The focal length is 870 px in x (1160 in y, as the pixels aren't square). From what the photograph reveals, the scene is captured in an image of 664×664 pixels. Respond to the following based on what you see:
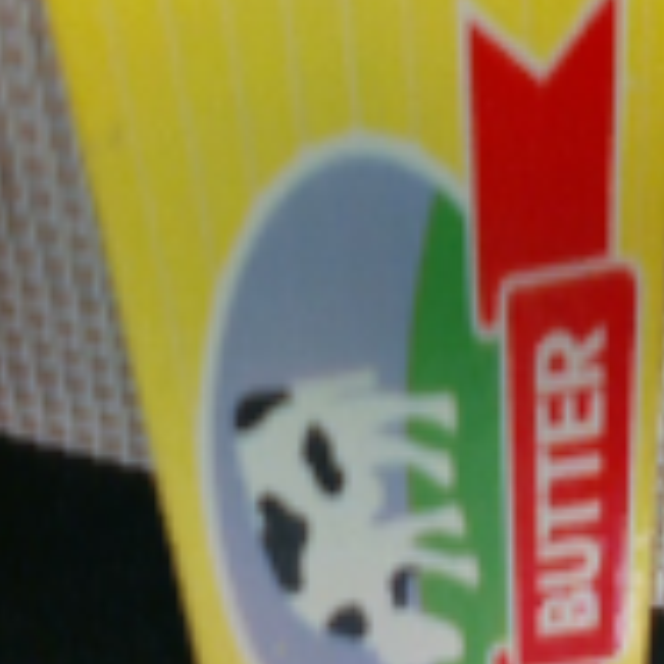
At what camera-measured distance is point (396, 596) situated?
5.9 centimetres

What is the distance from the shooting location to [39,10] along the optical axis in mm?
63

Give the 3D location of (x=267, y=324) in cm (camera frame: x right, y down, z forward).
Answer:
(-0.4, 0.0, 4.9)

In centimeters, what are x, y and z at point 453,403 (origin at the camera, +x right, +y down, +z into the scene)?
(0.7, 0.3, 5.2)

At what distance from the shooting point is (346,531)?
0.184 feet

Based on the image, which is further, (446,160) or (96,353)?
(96,353)

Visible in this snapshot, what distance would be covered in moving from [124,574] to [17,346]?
0.070 feet

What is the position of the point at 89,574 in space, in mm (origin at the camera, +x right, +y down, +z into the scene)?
(-24, 18, 85)

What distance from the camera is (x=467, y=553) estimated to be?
5.7 cm

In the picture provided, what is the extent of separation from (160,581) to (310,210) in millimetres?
49

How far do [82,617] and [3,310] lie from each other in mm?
27

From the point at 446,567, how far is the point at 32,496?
42 mm

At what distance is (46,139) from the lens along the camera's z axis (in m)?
0.068

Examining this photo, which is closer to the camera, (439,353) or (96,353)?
(439,353)

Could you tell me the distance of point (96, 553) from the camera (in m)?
0.084

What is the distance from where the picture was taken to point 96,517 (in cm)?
8.2

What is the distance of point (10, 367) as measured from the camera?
0.246 ft

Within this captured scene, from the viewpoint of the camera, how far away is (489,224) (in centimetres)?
4.7
